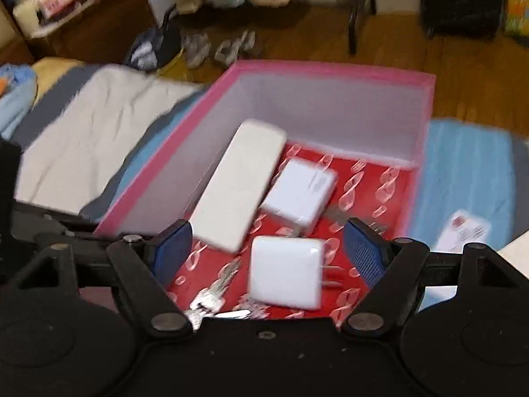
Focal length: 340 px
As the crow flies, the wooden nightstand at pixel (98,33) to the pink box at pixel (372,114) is 1.019 m.
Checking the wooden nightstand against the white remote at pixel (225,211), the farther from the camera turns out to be the wooden nightstand.
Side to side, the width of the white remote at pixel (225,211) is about 0.056 m.
